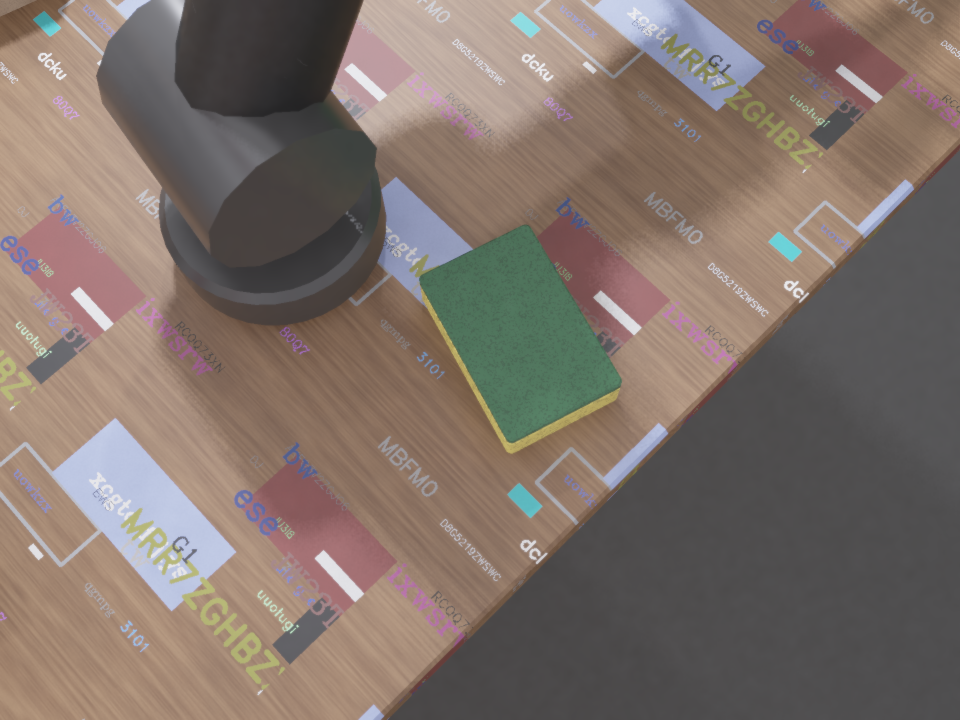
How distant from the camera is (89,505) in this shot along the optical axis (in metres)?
0.53

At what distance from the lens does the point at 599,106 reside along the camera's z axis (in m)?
0.59

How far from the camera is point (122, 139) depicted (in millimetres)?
586

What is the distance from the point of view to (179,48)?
431mm

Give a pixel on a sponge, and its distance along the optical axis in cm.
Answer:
(519, 338), 52.1 cm

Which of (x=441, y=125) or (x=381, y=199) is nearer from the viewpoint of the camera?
(x=381, y=199)

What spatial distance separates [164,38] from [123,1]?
197 mm

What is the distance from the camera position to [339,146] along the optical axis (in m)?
0.45

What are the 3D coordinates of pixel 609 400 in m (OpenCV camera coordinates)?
(0.060, 0.019, 0.529)

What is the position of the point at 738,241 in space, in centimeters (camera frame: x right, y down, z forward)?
(12.7, -5.8, 56.2)

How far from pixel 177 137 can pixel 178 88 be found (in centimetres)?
1.9

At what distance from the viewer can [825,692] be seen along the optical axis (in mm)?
1134

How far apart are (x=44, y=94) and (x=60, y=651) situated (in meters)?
0.28

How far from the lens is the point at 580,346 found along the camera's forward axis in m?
0.52

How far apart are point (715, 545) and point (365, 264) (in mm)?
746

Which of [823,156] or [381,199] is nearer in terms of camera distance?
[381,199]

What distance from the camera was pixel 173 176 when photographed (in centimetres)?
44.5

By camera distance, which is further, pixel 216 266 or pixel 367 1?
pixel 367 1
